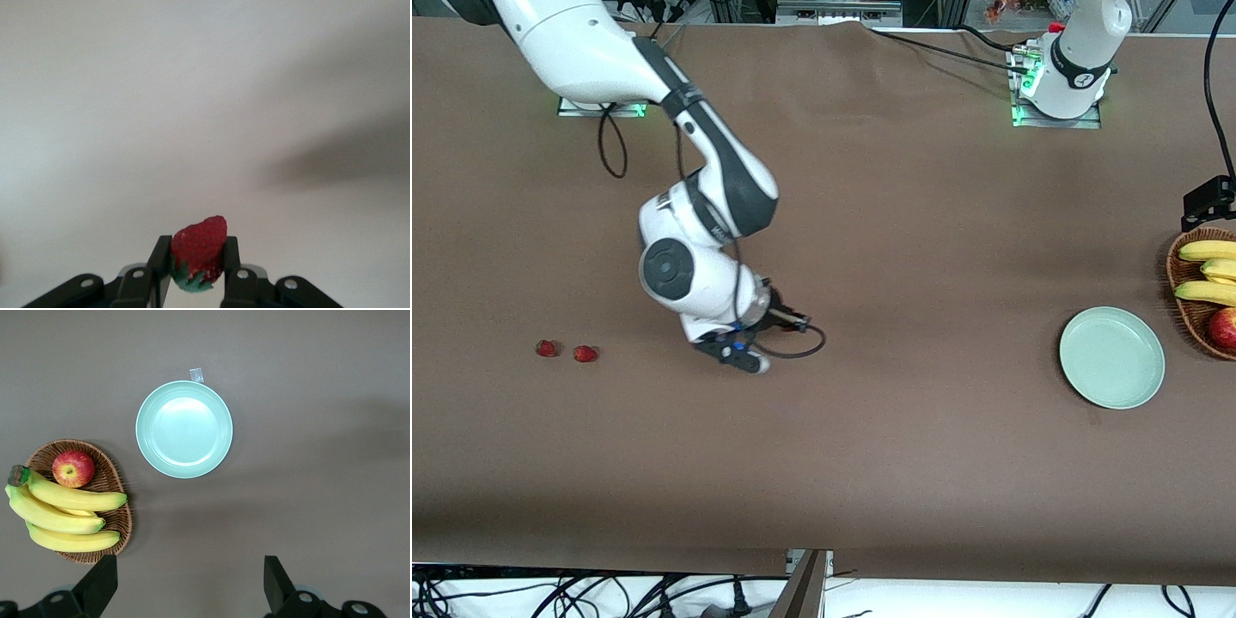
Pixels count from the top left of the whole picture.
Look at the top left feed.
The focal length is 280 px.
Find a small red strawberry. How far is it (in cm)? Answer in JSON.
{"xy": [198, 249], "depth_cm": 13.2}
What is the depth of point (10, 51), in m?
0.30
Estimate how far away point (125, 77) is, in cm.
26.9
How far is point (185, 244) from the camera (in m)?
0.13
